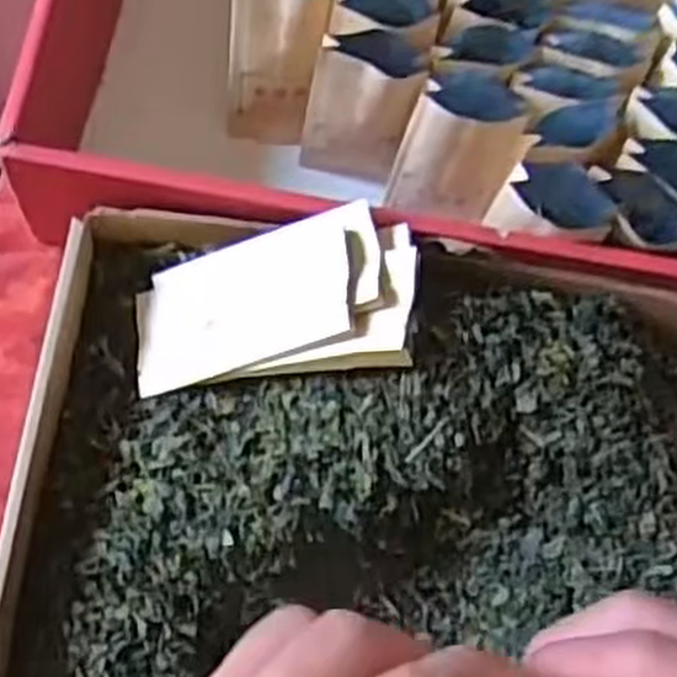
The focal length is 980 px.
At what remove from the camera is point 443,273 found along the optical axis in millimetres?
433

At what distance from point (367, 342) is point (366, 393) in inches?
1.13

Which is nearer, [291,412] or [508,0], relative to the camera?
[291,412]

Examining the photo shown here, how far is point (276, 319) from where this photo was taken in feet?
1.366

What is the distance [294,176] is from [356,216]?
0.126 metres

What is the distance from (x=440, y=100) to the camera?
1.475 ft

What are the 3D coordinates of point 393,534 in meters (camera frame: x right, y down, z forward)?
(0.024, 0.086, 0.427)

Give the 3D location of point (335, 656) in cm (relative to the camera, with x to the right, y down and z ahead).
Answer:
(-0.1, 8.7, 26.6)

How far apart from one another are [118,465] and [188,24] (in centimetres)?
28.9

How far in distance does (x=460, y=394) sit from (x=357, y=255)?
0.240 feet

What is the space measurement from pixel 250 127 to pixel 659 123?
20.6 cm

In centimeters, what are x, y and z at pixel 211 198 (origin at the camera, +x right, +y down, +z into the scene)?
(-5.9, -6.4, 45.1)

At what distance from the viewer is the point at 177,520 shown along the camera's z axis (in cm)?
41.4

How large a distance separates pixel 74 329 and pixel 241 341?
0.081 m

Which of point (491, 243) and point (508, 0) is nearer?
point (491, 243)

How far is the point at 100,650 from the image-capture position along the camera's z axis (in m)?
0.393

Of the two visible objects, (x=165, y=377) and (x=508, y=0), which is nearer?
(x=165, y=377)

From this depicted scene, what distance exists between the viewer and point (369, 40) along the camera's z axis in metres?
0.457

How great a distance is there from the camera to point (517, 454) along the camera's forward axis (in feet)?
1.382

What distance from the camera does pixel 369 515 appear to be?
41.7cm

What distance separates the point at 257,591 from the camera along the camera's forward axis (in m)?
0.425
